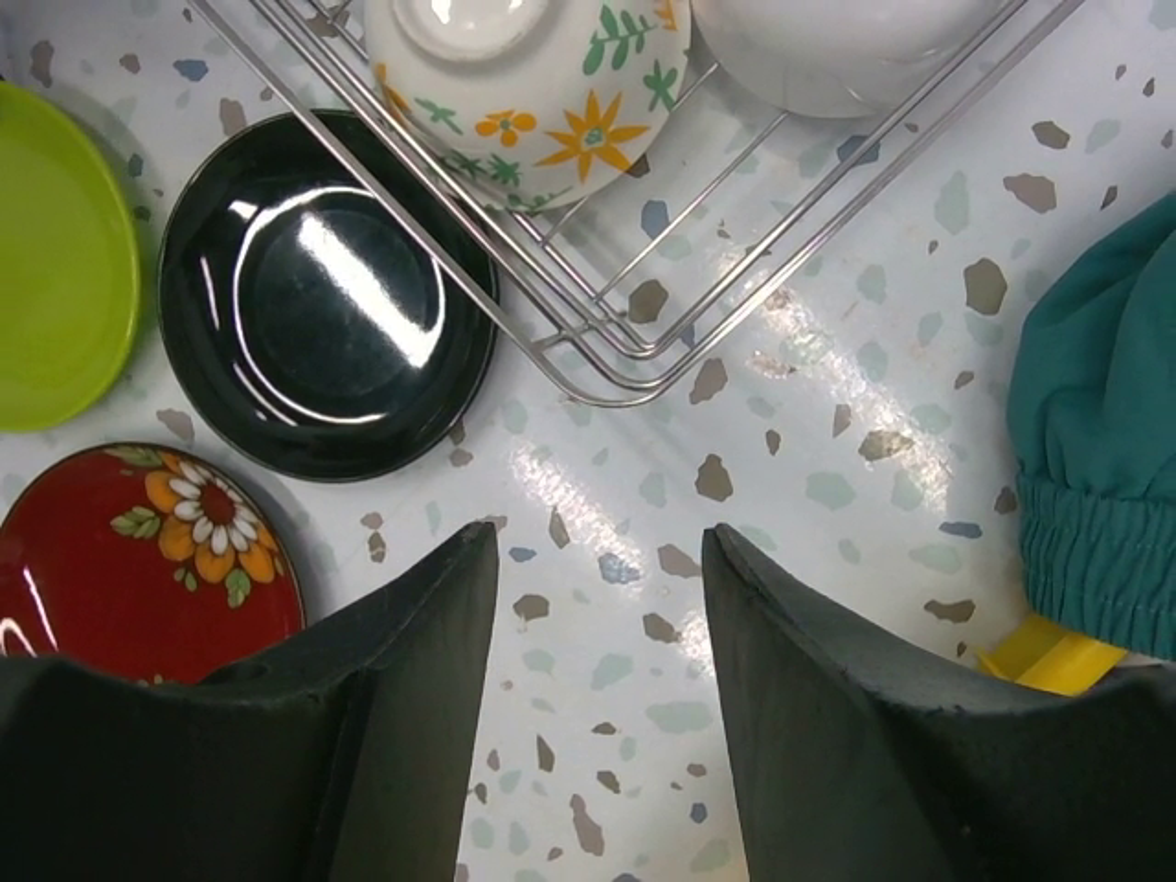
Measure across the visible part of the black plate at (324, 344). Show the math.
Physical span: about 14.6 cm
Edges: (182, 197), (425, 449)
Span in pixels = sqrt((425 - 182)^2 + (449 - 197)^2) = 350 px
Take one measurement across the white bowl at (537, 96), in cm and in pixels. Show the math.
Physical span: about 9.7 cm
Edges: (388, 105), (671, 105)
Span in pixels = 671 - 388 = 283 px
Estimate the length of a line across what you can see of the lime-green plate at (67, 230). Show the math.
Physical span: about 12.8 cm
Edges: (70, 122), (70, 416)
Span in pixels = 416 - 122 = 294 px
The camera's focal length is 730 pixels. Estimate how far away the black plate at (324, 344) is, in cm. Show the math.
Depth = focal length * physical span / span in pixels = 730 * 14.6 / 350 = 30.5 cm
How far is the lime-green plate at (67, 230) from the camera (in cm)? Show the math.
Depth = focal length * physical span / span in pixels = 730 * 12.8 / 294 = 31.8 cm
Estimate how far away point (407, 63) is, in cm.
22.5
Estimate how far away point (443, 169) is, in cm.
25.3
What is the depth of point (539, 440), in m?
0.31
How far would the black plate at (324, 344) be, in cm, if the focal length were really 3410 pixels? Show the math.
Depth = focal length * physical span / span in pixels = 3410 * 14.6 / 350 = 142.2 cm
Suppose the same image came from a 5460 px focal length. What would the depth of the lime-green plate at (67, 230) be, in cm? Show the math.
Depth = focal length * physical span / span in pixels = 5460 * 12.8 / 294 = 237.7 cm
